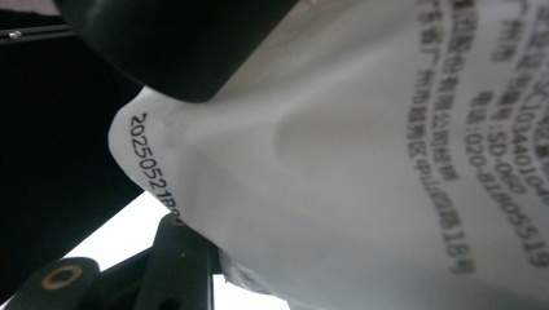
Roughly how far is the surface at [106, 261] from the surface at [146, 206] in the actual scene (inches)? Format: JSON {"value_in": 4.2}
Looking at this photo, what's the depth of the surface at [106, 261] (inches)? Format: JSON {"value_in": 13.0}
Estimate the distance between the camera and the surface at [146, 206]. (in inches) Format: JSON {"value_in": 16.8}
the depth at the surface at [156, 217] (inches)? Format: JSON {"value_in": 15.4}
